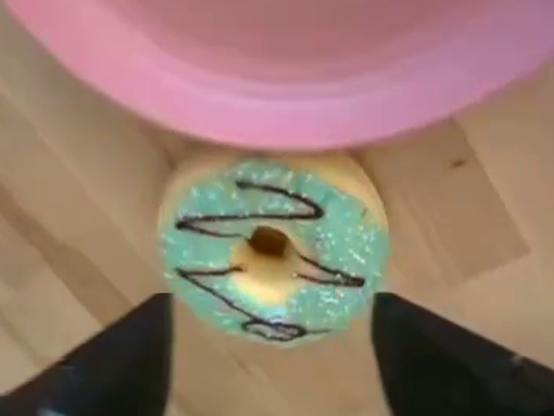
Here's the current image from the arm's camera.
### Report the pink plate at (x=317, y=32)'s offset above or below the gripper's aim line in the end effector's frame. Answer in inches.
The gripper should go 2.4 inches up.

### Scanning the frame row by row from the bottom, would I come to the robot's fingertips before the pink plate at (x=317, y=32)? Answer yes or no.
Yes.

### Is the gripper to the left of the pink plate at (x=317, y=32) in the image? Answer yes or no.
Yes.

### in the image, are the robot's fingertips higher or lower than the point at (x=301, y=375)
In the image, the robot's fingertips appear higher than the point at (x=301, y=375).

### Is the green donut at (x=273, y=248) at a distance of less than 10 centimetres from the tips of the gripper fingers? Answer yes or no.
Yes.

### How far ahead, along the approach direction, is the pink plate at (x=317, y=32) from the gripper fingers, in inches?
3.0 inches more.

